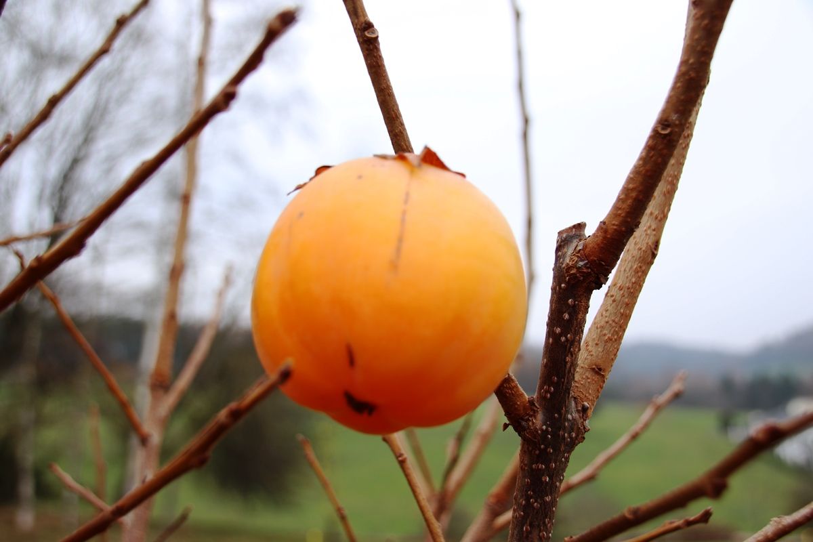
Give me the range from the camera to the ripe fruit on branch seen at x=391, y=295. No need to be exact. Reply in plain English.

240 millimetres from the camera.

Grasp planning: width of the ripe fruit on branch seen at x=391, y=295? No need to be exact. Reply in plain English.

Approximately 73 millimetres.

